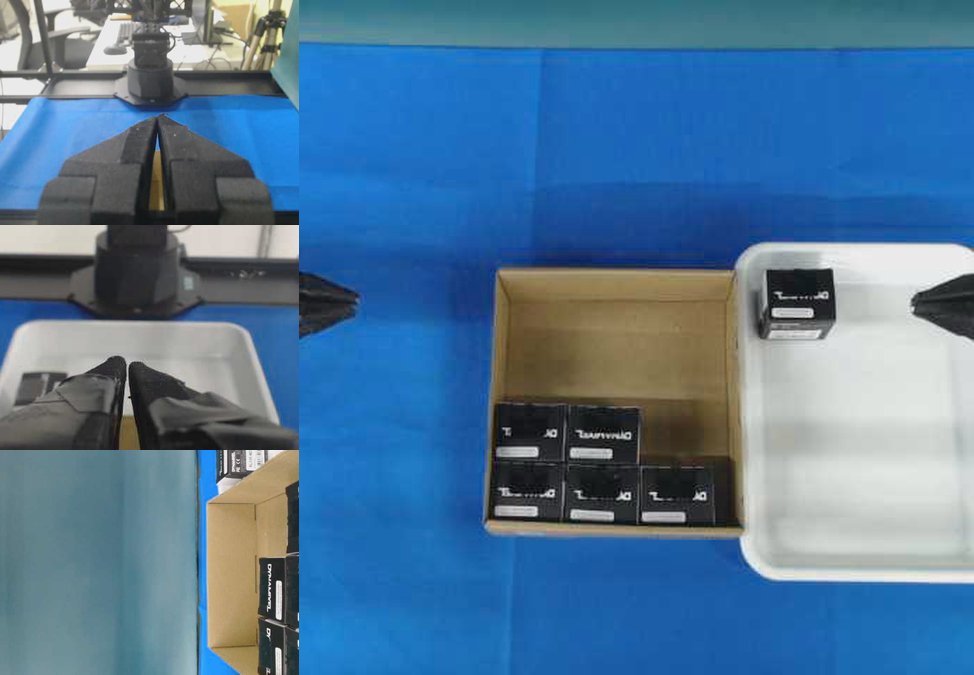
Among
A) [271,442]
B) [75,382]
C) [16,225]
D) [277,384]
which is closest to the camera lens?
[271,442]

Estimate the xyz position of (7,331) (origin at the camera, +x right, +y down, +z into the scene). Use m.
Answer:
(-0.194, -0.009, 0.736)

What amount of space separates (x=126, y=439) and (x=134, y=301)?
329mm

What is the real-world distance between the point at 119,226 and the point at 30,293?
202 mm

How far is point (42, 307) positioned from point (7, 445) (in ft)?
2.45

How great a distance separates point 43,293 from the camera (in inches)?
33.22

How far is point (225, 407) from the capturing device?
3.48 inches

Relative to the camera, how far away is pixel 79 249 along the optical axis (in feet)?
4.59

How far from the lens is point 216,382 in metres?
0.64

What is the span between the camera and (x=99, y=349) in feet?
2.25

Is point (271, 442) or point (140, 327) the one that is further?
point (140, 327)

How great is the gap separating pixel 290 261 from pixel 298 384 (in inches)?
14.17

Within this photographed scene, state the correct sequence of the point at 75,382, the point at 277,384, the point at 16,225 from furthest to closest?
the point at 16,225 > the point at 277,384 > the point at 75,382

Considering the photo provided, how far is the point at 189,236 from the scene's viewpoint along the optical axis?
138.1 cm

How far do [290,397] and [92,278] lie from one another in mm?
376

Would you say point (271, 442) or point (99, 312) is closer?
point (271, 442)

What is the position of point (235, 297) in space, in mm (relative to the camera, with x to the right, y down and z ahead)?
(135, -62, 855)

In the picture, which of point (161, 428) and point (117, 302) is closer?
point (161, 428)

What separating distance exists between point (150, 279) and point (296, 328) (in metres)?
0.22

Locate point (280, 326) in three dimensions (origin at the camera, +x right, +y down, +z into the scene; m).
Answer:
(0.184, -0.015, 0.770)

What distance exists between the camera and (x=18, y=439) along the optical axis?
2.80 inches

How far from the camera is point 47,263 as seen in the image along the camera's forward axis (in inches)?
36.62

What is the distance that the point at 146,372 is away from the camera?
117mm
